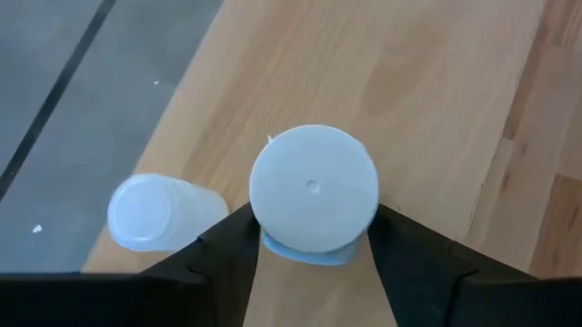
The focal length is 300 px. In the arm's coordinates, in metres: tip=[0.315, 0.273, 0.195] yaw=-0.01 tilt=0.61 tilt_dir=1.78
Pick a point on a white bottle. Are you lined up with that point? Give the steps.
White bottle: pixel (314, 187)
Going straight down, the gripper lands at: (320, 217)
Error right in the image ~ 0.001 m
Error up in the image ~ 0.007 m
Image right, in the arm's axes = (cos(yaw), sin(yaw)) = (cos(-0.01), sin(-0.01)) = (1.000, -0.010)
Image up, in the arm's axes = (-sin(yaw), cos(yaw)) = (0.010, 1.000)
Move = error right * image right + error up * image up = 0.001 * (1.000, -0.010) + 0.007 * (0.010, 1.000) = (0.001, 0.007) m
New position = tip + move = (0.315, 0.273) + (0.001, 0.007) = (0.316, 0.280) m
Length of the move = sqrt(0.001**2 + 0.007**2) = 0.007 m
Lined up (within 0.02 m)? 0.007 < 0.02, so yes
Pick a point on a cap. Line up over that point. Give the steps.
Cap: pixel (364, 228)
Going straight down, the gripper lands at: (320, 217)
Error right in the image ~ 0.014 m
Error up in the image ~ -0.005 m
Image right, in the arm's axes = (cos(yaw), sin(yaw)) = (cos(-0.01), sin(-0.01)) = (1.000, -0.010)
Image up, in the arm's axes = (-sin(yaw), cos(yaw)) = (0.010, 1.000)
Move = error right * image right + error up * image up = 0.014 * (1.000, -0.010) + (-0.005) * (0.010, 1.000) = (0.014, -0.005) m
New position = tip + move = (0.315, 0.273) + (0.014, -0.005) = (0.329, 0.268) m
Length of the move = sqrt(0.014**2 + (-0.005)**2) = 0.015 m
Lined up to begin with (within 0.02 m)? 0.015 < 0.02, so yes
